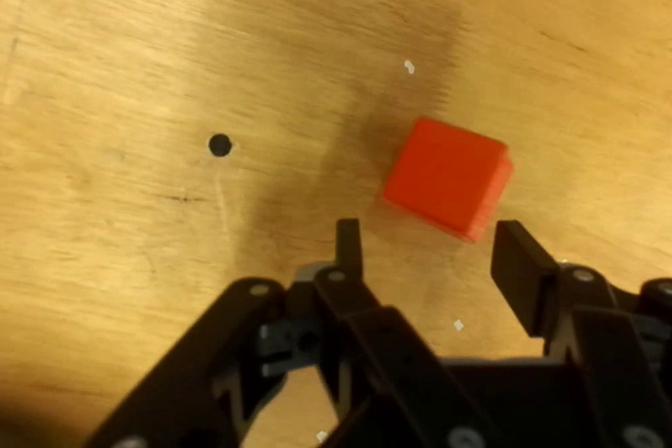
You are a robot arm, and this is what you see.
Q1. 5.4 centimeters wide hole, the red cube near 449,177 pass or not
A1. yes

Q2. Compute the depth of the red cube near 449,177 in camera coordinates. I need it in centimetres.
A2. 18.6

